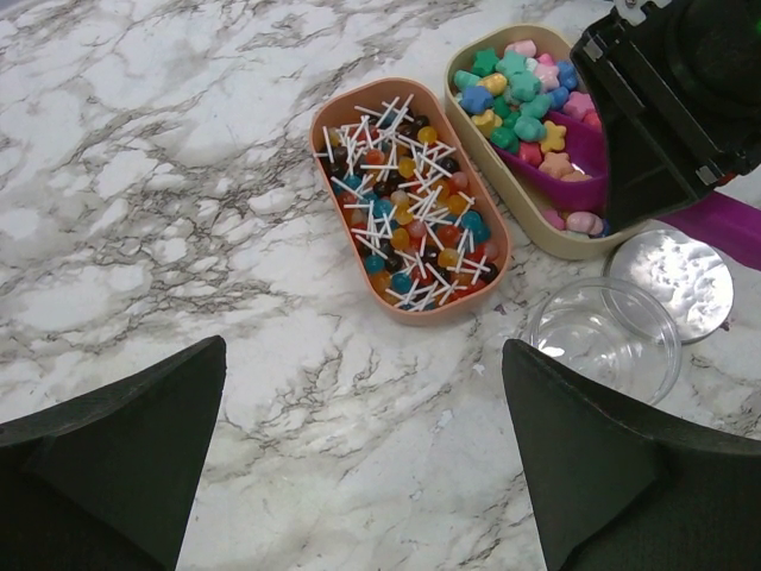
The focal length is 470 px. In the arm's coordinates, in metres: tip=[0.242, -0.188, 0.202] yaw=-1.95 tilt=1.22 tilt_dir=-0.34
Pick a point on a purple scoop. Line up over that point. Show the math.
Purple scoop: at (585, 142)
Going straight down, the gripper lands at: (404, 409)
Gap right in the image ≈ 0.138 m
Gap up in the image ≈ 0.183 m
Image right, in the arm's axes = (cos(yaw), sin(yaw)) = (cos(-1.95), sin(-1.95)) = (-0.370, -0.929)
Image up, in the arm's axes = (-sin(yaw), cos(yaw)) = (0.929, -0.370)
Move = gap right × image right + gap up × image up = 0.138 × (-0.370, -0.929) + 0.183 × (0.929, -0.370) = (0.119, -0.196) m
Goal = tip + move = (0.242, -0.188) + (0.119, -0.196) = (0.361, -0.384) m
Distance to move = √(0.119² + (-0.196)²) = 0.229 m
Lined up before moving (within 0.02 m)? 0.229 ≥ 0.02, so no
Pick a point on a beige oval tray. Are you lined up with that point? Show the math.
Beige oval tray: at (524, 201)
Going straight down, the gripper lands at: (404, 409)
Gap right in the image ≈ 0.089 m
Gap up in the image ≈ 0.136 m
Image right, in the arm's axes = (cos(yaw), sin(yaw)) = (cos(-1.95), sin(-1.95)) = (-0.370, -0.929)
Image up, in the arm's axes = (-sin(yaw), cos(yaw)) = (0.929, -0.370)
Move = gap right × image right + gap up × image up = 0.089 × (-0.370, -0.929) + 0.136 × (0.929, -0.370) = (0.093, -0.133) m
Goal = tip + move = (0.242, -0.188) + (0.093, -0.133) = (0.335, -0.321) m
Distance to move = √(0.093² + (-0.133)²) = 0.162 m
Lined up (within 0.02 m)? 0.162 ≥ 0.02, so no
